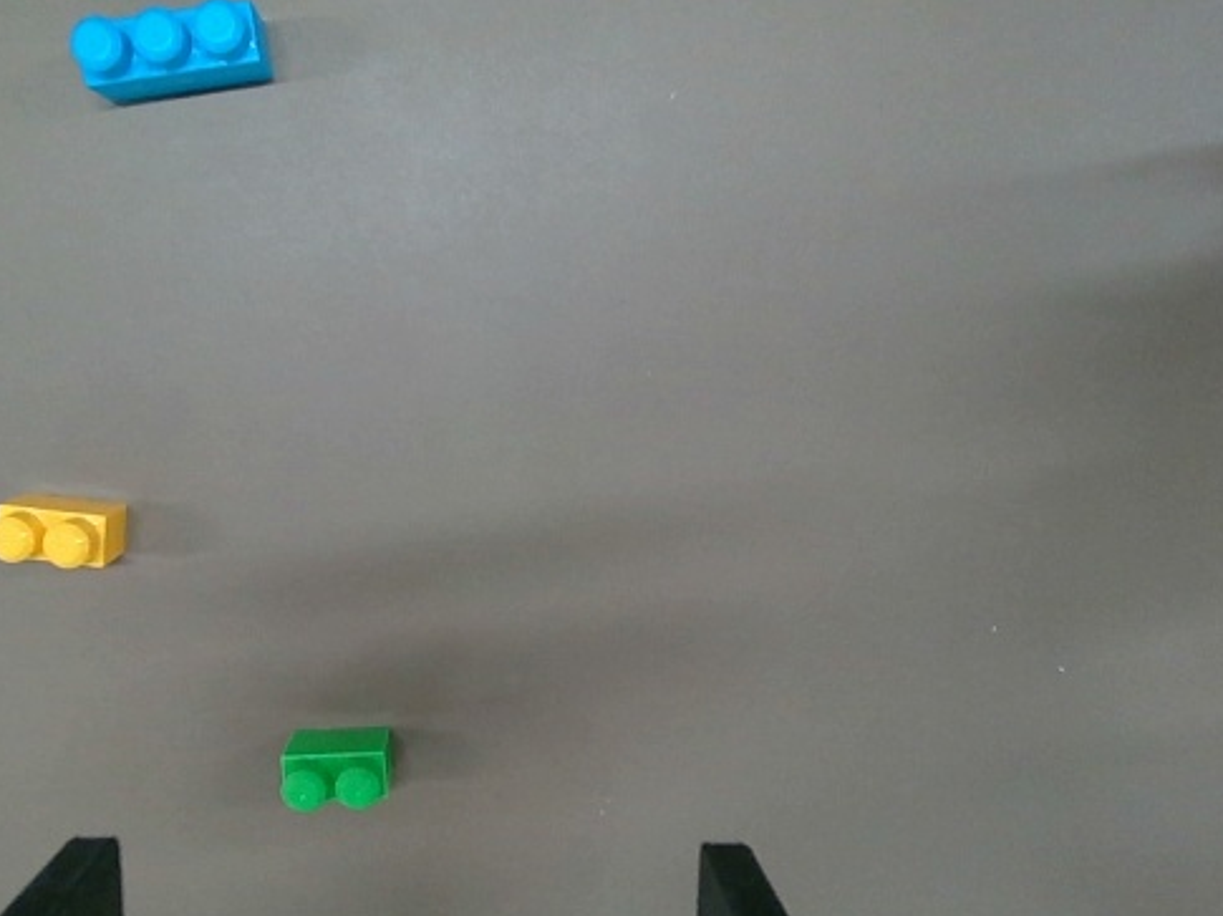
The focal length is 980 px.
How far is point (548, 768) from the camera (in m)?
0.627
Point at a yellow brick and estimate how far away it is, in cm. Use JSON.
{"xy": [61, 531], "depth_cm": 54.7}
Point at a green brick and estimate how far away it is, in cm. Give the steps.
Position in the image: (339, 768)
Edge pixels: (281, 769), (392, 769)
Apparent size = 392 - 281 = 111 px
Physical size: about 6.6 cm
Depth = focal length * physical size / apparent size = 980 * 6.6 / 111 = 58.3 cm
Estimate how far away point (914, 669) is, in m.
0.617
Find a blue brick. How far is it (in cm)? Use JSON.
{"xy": [172, 46], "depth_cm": 50.5}
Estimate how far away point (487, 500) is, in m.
0.595
